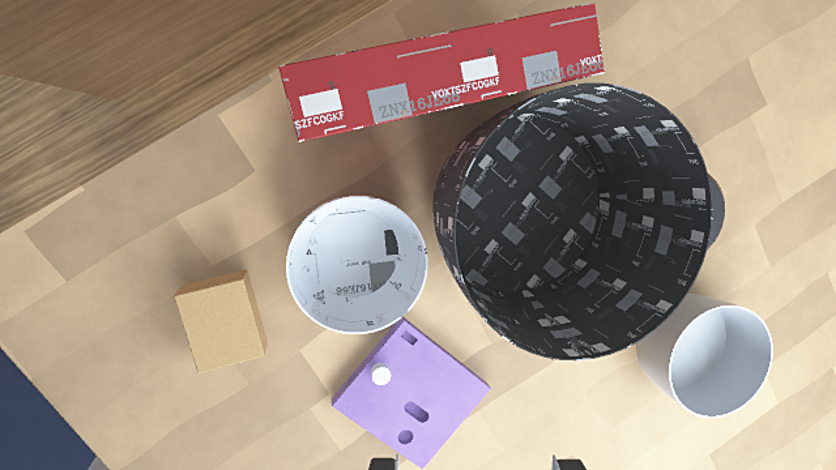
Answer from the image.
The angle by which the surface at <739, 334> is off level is 84°.
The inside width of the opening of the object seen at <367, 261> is 102 millimeters.
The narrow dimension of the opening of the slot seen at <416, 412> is 11 millimeters.
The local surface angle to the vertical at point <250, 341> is 90°.
